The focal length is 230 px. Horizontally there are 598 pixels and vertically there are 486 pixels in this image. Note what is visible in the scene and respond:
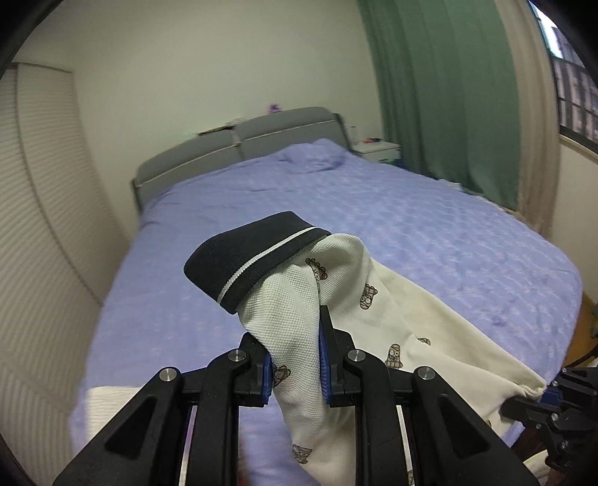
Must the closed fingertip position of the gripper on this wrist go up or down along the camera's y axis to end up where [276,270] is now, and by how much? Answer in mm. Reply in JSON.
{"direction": "up", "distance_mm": 27}

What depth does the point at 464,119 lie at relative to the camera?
1129mm

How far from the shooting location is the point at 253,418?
13.94 inches

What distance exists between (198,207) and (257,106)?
1.200 m

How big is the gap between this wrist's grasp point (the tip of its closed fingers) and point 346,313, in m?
0.035

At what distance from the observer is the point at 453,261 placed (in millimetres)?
555

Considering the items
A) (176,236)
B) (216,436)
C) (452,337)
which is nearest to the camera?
(216,436)

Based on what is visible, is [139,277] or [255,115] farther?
[255,115]

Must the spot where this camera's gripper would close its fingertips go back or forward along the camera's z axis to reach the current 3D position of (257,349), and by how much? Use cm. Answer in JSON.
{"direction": "back", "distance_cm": 4.3}

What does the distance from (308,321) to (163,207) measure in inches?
62.09

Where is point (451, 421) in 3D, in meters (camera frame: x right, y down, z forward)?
(0.049, 0.053, 0.045)

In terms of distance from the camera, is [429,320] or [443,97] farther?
[443,97]

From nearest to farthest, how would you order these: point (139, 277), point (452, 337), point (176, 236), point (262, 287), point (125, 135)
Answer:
1. point (262, 287)
2. point (452, 337)
3. point (139, 277)
4. point (176, 236)
5. point (125, 135)

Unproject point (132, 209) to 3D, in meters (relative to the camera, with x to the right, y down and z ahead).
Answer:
(-1.583, -0.433, 1.796)

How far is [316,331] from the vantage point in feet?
0.323

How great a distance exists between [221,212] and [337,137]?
1.299 metres

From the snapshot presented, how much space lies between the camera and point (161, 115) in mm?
1483

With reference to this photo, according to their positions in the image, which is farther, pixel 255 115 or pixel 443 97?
pixel 255 115

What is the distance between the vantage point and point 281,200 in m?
1.068

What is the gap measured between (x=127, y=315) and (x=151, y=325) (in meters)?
0.169

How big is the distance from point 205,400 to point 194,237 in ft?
3.334

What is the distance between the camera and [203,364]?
459 millimetres

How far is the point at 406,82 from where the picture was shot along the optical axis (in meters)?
1.454

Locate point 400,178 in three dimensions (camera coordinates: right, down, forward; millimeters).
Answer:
(544, -391, 1059)

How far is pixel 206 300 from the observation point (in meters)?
0.630

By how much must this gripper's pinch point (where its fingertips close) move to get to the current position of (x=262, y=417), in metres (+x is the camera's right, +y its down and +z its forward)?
(-0.064, 0.275, 0.226)

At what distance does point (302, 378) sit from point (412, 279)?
547mm
